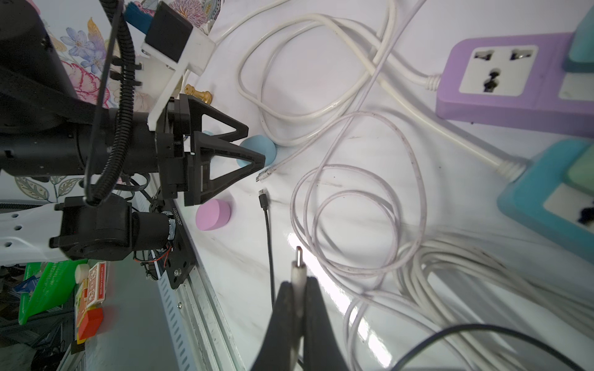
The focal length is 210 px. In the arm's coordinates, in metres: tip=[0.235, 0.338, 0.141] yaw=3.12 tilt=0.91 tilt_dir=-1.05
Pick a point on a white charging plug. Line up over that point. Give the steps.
White charging plug: at (297, 268)
Where the gripper would land: (361, 270)
Offset right in the picture: about 0.010 m (measured in the arm's xy plane; from this camera angle, the point appears left of the landing spot)
Offset up in the picture: about 0.012 m
Picture right, in the arm's axes = (cos(yaw), sin(yaw)) = (cos(3.12), sin(3.12)) = (-1.000, 0.022)
Picture up, in the arm's axes = (-sin(yaw), cos(yaw)) = (-0.022, -1.000)
Move = offset right * picture right + offset up * picture up = 0.010 * (-1.000, 0.022) + 0.012 * (-0.022, -1.000) = (-0.010, -0.012) m
Target = tip + move = (0.235, 0.338) + (-0.010, -0.012) = (0.225, 0.326) m
Length of the move = sqrt((-0.010)^2 + (-0.012)^2) = 0.016 m
Lined up already (within 0.02 m)? 0.016 < 0.02, so yes
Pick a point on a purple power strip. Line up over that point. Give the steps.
Purple power strip: at (514, 83)
Where the gripper would land: (361, 270)
Offset right in the picture: about 0.117 m
Offset up in the picture: about 0.117 m
Picture right, in the arm's axes = (cos(yaw), sin(yaw)) = (cos(3.12), sin(3.12)) = (-1.000, 0.022)
Picture up, in the arm's axes = (-sin(yaw), cos(yaw)) = (-0.022, -1.000)
Move = offset right * picture right + offset up * picture up = 0.117 * (-1.000, 0.022) + 0.117 * (-0.022, -1.000) = (-0.120, -0.114) m
Target = tip + move = (0.235, 0.338) + (-0.120, -0.114) = (0.115, 0.224) m
Length of the move = sqrt((-0.120)^2 + (-0.114)^2) = 0.166 m
Lined up already (within 0.02 m)? 0.166 >= 0.02, so no
